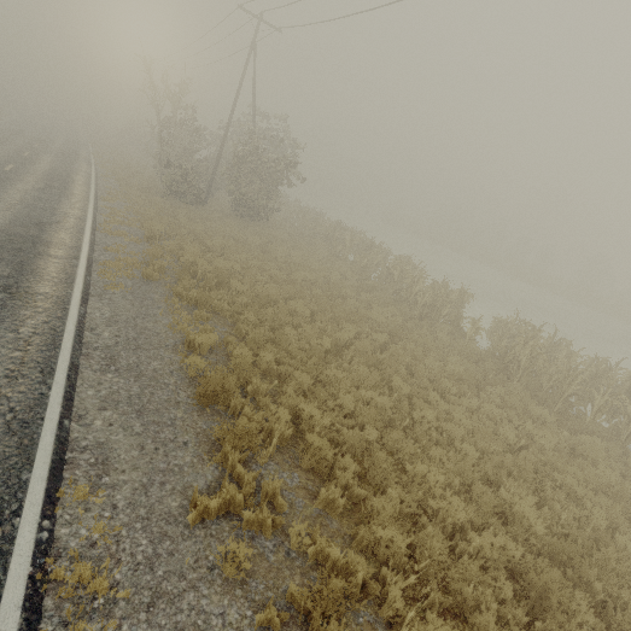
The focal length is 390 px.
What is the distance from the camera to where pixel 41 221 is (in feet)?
41.1

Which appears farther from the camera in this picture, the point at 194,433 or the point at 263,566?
the point at 194,433

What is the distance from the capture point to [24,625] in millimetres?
3444

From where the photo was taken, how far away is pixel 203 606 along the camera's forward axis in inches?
165

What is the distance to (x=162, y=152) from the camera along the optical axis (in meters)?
25.0

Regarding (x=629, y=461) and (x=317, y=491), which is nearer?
(x=317, y=491)

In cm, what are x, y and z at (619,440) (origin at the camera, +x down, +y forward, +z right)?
(334, 1098, 817)

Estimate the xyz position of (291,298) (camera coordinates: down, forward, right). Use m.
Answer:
(-0.65, 14.08, -0.90)

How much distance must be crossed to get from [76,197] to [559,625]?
20547 mm

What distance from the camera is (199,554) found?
4655mm

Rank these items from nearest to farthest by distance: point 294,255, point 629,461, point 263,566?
point 263,566, point 629,461, point 294,255

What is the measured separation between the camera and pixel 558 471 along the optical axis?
314 inches

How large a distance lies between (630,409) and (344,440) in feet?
31.8

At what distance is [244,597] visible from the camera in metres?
4.40

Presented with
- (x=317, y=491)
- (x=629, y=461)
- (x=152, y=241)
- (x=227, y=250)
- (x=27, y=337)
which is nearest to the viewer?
(x=317, y=491)

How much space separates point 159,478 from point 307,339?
6.12m

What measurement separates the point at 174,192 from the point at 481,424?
2232 centimetres

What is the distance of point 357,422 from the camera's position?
8.22 metres

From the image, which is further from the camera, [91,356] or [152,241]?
[152,241]

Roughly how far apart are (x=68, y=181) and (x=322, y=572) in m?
21.7

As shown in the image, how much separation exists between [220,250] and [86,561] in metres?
13.4

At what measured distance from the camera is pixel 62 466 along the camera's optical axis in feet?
16.3
